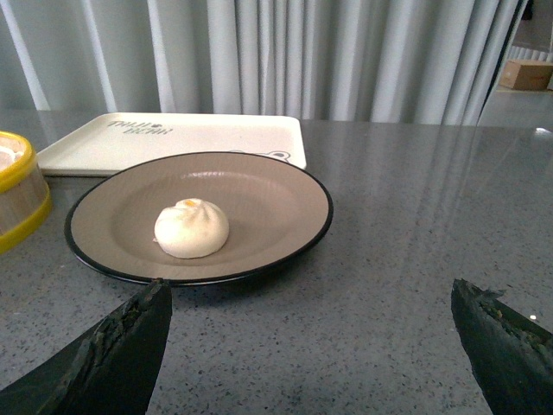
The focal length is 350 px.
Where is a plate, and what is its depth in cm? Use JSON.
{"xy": [276, 199], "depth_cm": 34.5}
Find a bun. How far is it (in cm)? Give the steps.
Pixel: (191, 228)
Endpoints: (154, 228), (229, 228)
Span in pixels = 229 - 154 = 75 px
True span ~ 5.9 cm
Depth = focal length * true span / span in pixels = 350 * 5.9 / 75 = 27.5 cm
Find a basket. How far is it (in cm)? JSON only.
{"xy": [17, 194], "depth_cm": 32.3}
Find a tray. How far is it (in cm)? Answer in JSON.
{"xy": [208, 139], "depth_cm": 58.5}
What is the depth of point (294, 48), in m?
0.641
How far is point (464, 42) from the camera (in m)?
0.635
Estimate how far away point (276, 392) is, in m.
0.203
